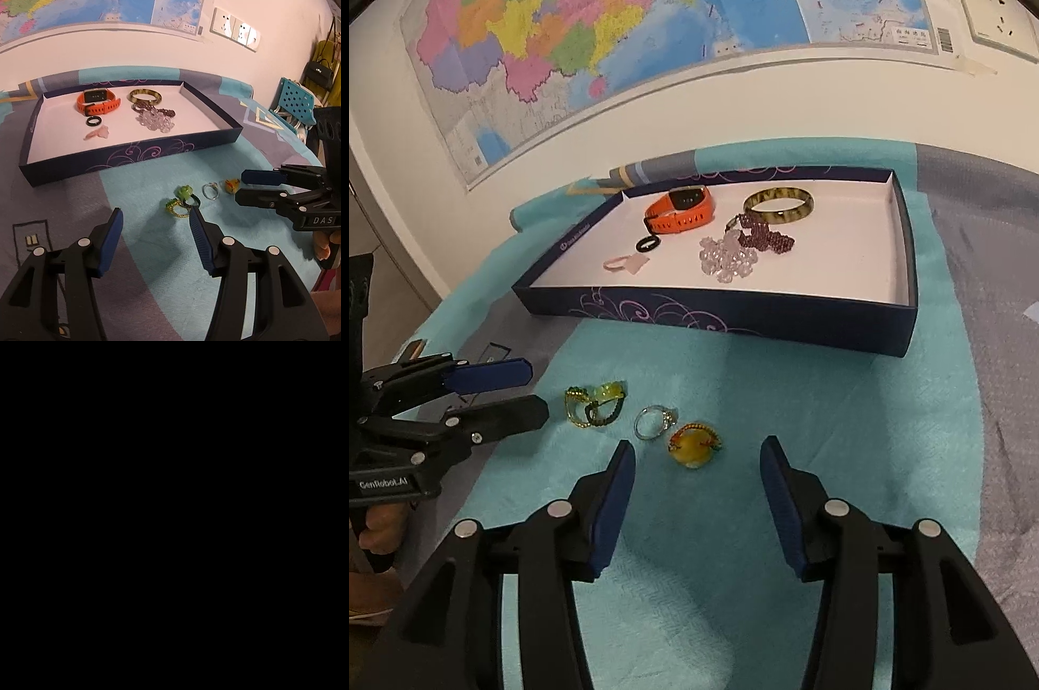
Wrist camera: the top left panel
Question: So how far away from us is the spot at [280, 138] in this picture, in inches? Tell me briefly.
Answer: About 13.0 inches.

Question: Find which of the spot at [21, 171] and the spot at [108, 166] lies farther from the camera. Answer in a sentence.
Answer: That's the spot at [108, 166].

Question: Compared with the cloth-covered desk at [128, 189], is the spot at [109, 301] farther from the camera? Yes or no?
Answer: no

Question: Tell me which of the spot at [167, 180] and the spot at [279, 91] is more distant from the lens. Answer in a sentence.
Answer: My answer is the spot at [279, 91].

Question: depth of the spot at [190, 288]
Report lengths in inches. Answer in a sentence.
Answer: That's 4.0 inches.

Question: distance the spot at [280, 138] and the cloth-covered desk at [128, 189]
Report lengths in inches. Tell me briefly.
Answer: approx 14.9 inches

Question: I want to know how far the spot at [108, 166] is from the spot at [167, 180]. Report lengths in inches. Tell me briefly.
Answer: Around 2.6 inches, point to point.

